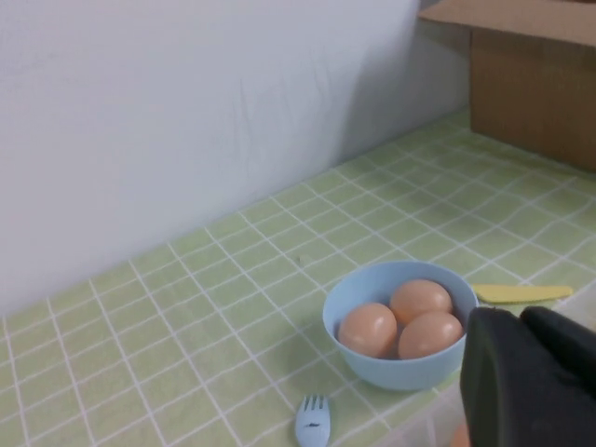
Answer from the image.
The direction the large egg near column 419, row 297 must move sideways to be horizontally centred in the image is left.
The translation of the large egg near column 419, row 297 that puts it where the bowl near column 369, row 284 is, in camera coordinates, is 37 mm left, 7 mm up and 35 mm forward.
